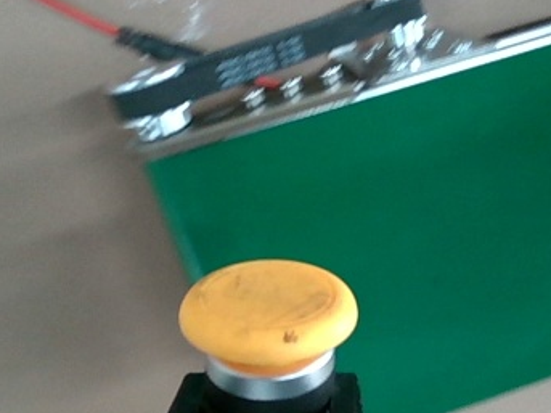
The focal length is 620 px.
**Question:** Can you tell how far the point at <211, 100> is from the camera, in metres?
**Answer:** 0.218 metres.

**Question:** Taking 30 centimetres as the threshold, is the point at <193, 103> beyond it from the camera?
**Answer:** No.

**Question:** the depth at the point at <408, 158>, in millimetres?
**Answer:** 226 millimetres.

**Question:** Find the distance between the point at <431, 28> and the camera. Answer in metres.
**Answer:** 0.278 metres.

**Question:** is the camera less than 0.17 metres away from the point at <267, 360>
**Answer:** Yes.

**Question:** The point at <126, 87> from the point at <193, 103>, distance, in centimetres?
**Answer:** 2.3 centimetres.

